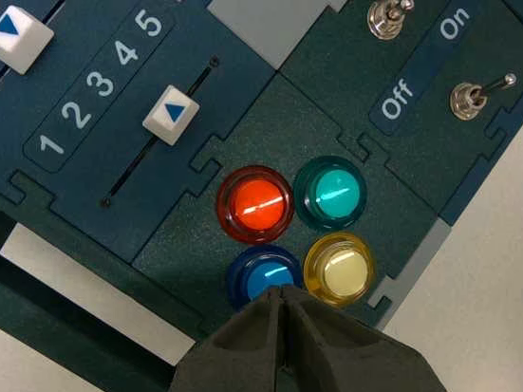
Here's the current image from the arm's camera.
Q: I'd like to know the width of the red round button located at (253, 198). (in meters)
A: 0.03 m
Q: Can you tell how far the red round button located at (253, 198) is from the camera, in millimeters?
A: 170 mm
